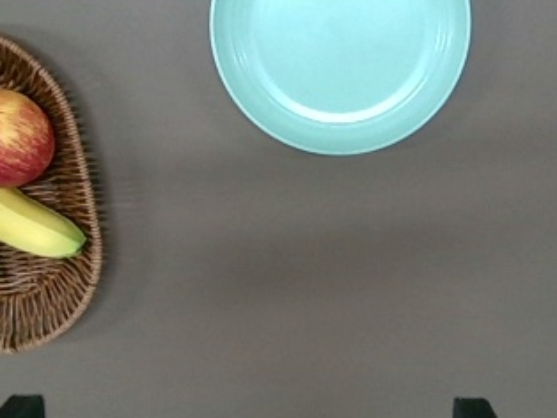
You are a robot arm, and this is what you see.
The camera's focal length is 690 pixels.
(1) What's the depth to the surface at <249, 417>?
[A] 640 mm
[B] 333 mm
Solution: [A] 640 mm
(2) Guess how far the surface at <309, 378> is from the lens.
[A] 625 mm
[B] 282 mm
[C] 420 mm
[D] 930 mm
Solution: [A] 625 mm
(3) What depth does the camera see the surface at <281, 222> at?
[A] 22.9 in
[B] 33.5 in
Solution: [A] 22.9 in
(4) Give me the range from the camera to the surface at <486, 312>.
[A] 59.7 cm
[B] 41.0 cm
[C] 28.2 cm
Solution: [A] 59.7 cm
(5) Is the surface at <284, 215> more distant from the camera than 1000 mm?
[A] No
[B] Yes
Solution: [A] No
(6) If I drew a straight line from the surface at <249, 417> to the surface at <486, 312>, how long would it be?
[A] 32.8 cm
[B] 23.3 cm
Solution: [B] 23.3 cm
